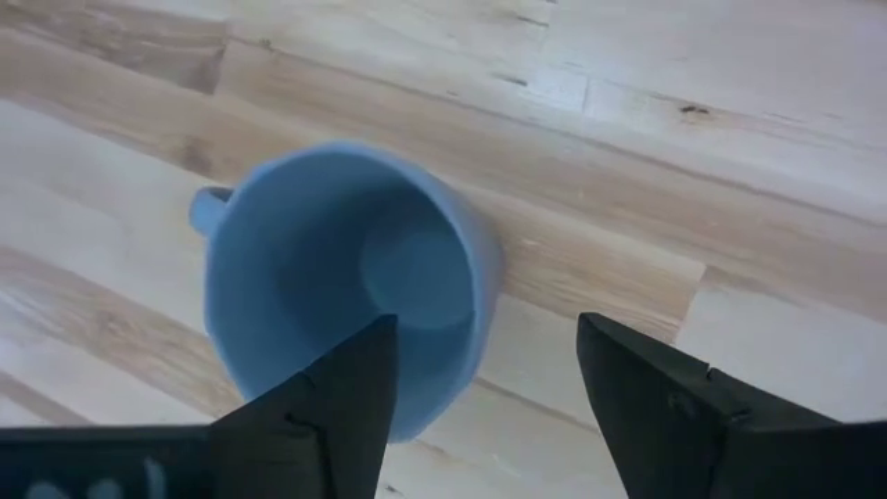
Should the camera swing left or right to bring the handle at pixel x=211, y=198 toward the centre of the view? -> left
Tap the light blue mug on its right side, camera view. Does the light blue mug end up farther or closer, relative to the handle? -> closer
